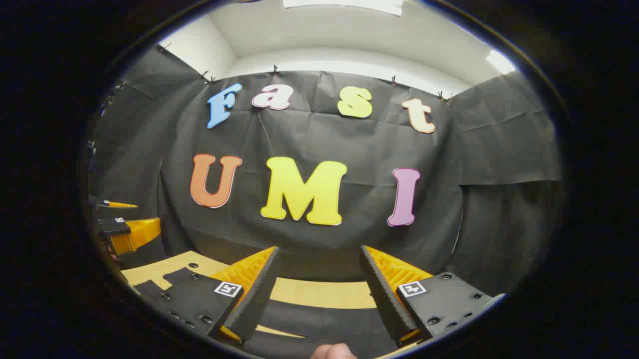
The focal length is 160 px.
Operator: Is the spot at pixel x=233, y=203 less than 400 mm out from the lens?
A. No
B. Yes
Robot: A.
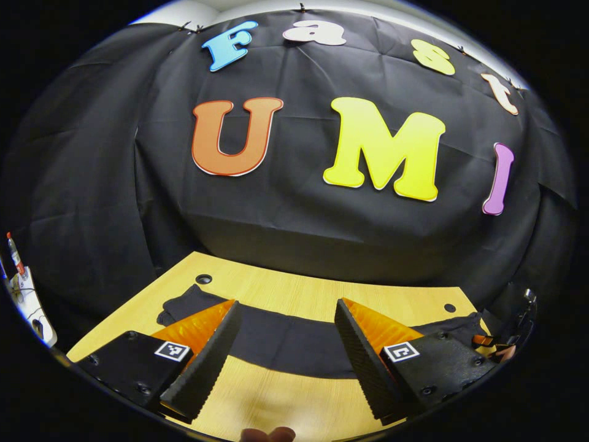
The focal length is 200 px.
Operator: Is the spot at pixel x=411, y=279 less than 300 mm out from the lens?
A. No
B. Yes
Robot: A.
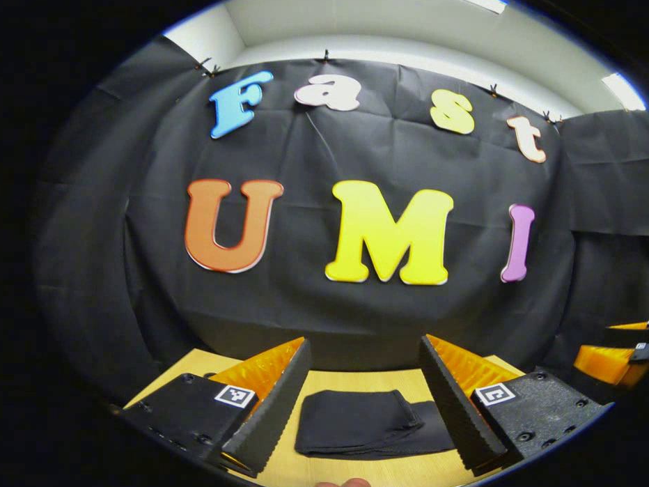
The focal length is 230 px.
Operator: Is the black cloth wall at x=370, y=315 less than 1200 mm out from the lens?
A. No
B. Yes
Robot: B.
